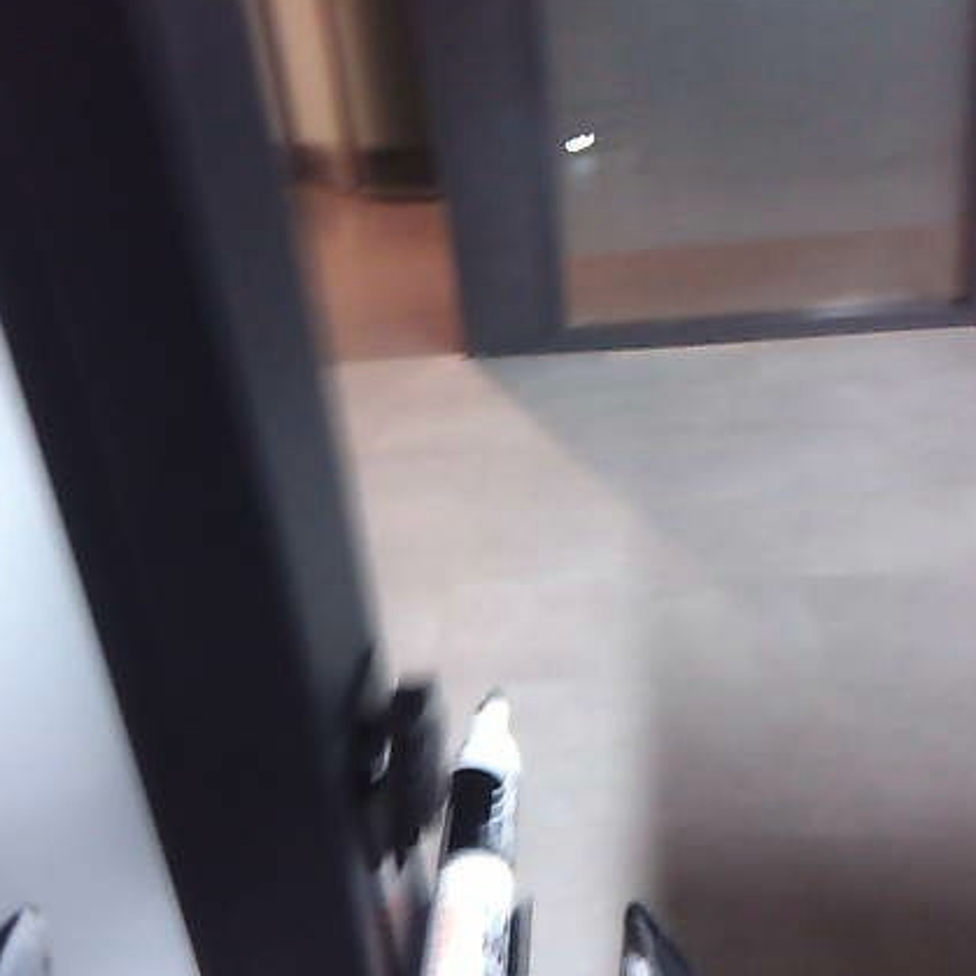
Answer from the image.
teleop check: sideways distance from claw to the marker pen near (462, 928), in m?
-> 0.012 metres to the right
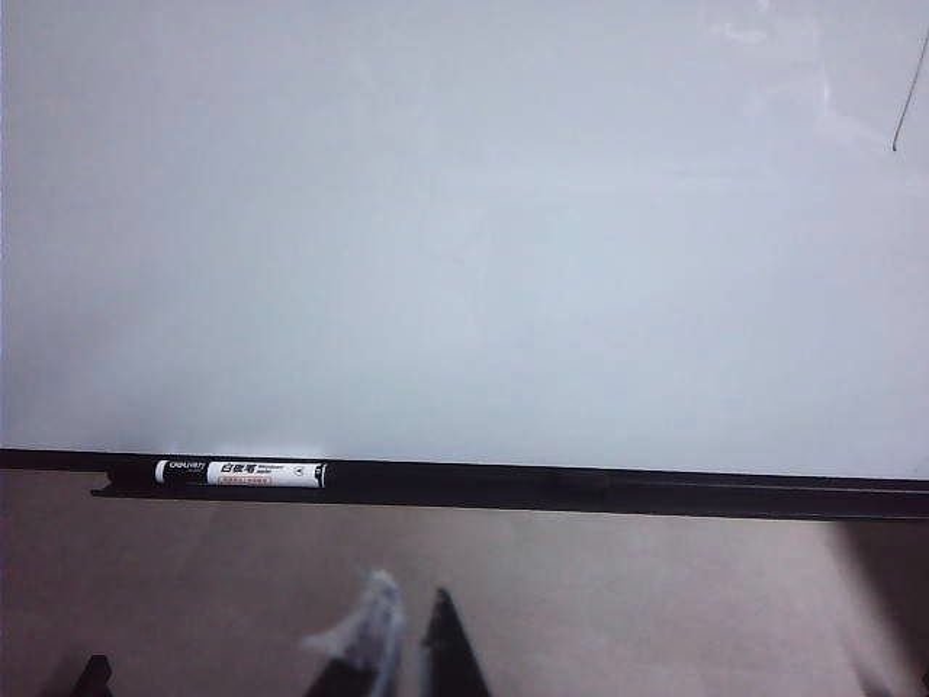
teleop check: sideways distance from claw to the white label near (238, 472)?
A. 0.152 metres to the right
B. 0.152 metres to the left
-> B
